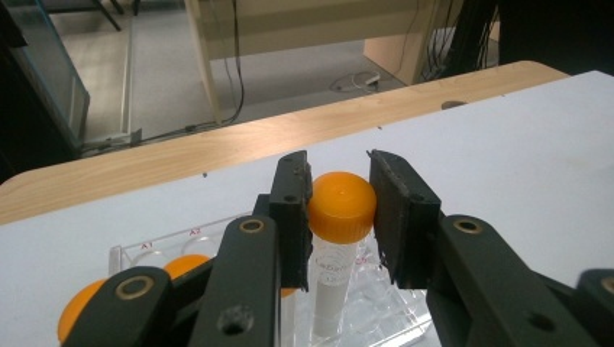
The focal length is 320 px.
How far is point [73, 48] beyond point [238, 234] as seen from the camera?
Options: 232 centimeters | 431 centimeters
=> 232 centimeters
Estimate how far from the lens the held tube at [333, 245] is.
Options: 10 centimeters | 14 centimeters | 6 centimeters
=> 10 centimeters
Find the distance between the held tube at [333, 245] and point [157, 194].
Options: 24 centimeters | 44 centimeters
=> 24 centimeters
What's the spatial distance between point [244, 75] and point [238, 234]?
Options: 207 centimeters | 96 centimeters | 449 centimeters | 973 centimeters
=> 207 centimeters
How far is point [39, 22] from point [271, 77]?
Options: 158 centimeters | 80 centimeters | 113 centimeters
=> 113 centimeters
Estimate depth: point [157, 194].
Options: 28 centimeters | 17 centimeters | 46 centimeters
=> 28 centimeters
